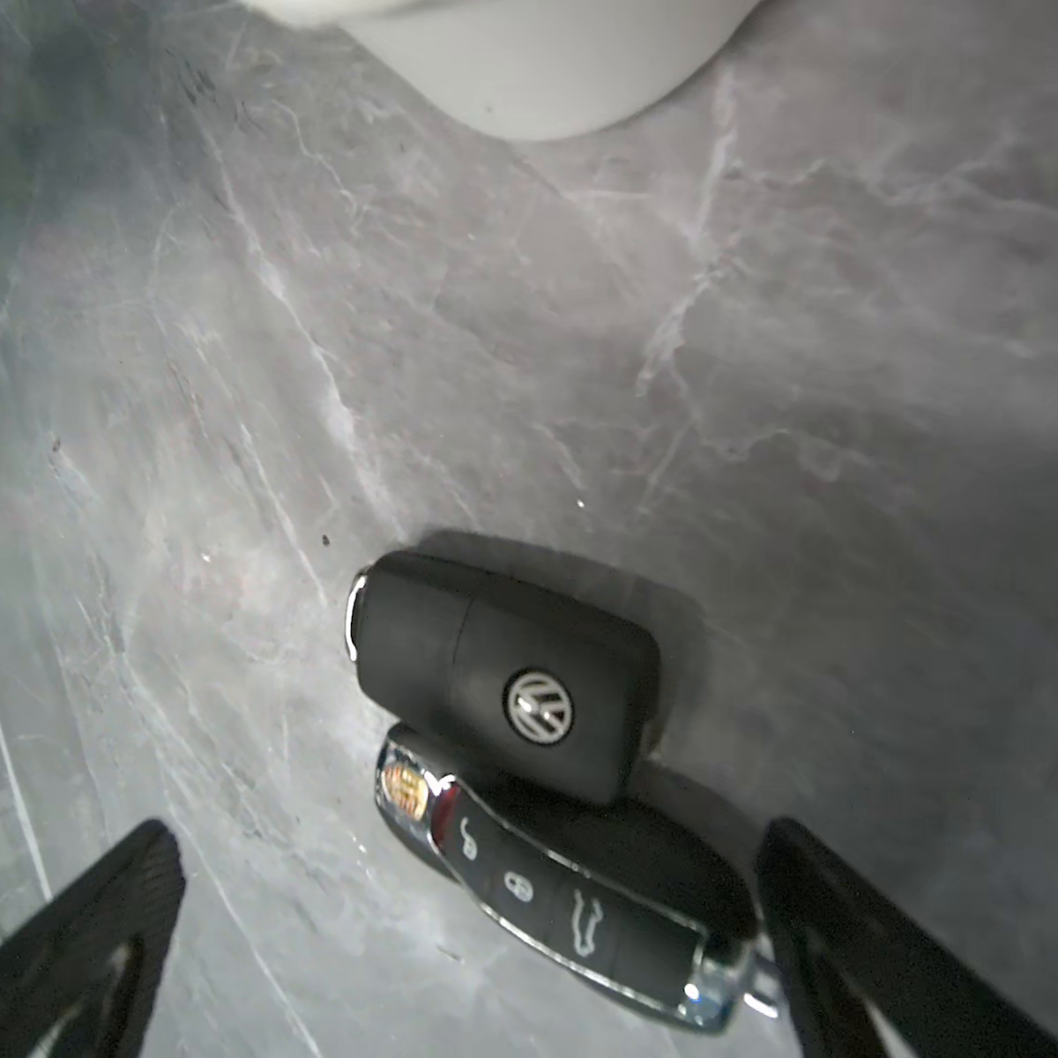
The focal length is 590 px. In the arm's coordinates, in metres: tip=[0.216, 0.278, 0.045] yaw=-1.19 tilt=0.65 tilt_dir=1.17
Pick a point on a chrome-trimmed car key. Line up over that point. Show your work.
Chrome-trimmed car key: pixel (567, 897)
Where the gripper would land: (495, 804)
Offset right in the image ≈ 0.015 m
Offset up in the image ≈ -0.010 m
Image right, in the arm's axes = (cos(yaw), sin(yaw)) = (cos(-1.19), sin(-1.19)) = (0.372, -0.928)
Image up, in the arm's axes = (-sin(yaw), cos(yaw)) = (0.928, 0.372)
Move = offset right · image right + offset up · image up = 0.015 · (0.372, -0.928) + (-0.010) · (0.928, 0.372) = (-0.004, -0.018) m
Goal = tip + move = (0.216, 0.278) + (-0.004, -0.018) = (0.212, 0.260) m
Length of the move = √((-0.004)² + (-0.018)²) = 0.018 m
Already lined up (within 0.02 m)? 0.018 < 0.02, so yes
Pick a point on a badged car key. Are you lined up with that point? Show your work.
Badged car key: pixel (503, 679)
Where the gripper would land: (495, 804)
Offset right in the image ≈ 0.001 m
Offset up in the image ≈ 0.022 m
Image right, in the arm's axes = (cos(yaw), sin(yaw)) = (cos(-1.19), sin(-1.19)) = (0.372, -0.928)
Image up, in the arm's axes = (-sin(yaw), cos(yaw)) = (0.928, 0.372)
Move = offset right · image right + offset up · image up = 0.001 · (0.372, -0.928) + 0.022 · (0.928, 0.372) = (0.021, 0.007) m
Goal = tip + move = (0.216, 0.278) + (0.021, 0.007) = (0.237, 0.285) m
Length of the move = √(0.021² + 0.007²) = 0.022 m
Lined up (within 0.02 m)? 0.022 ≥ 0.02, so no
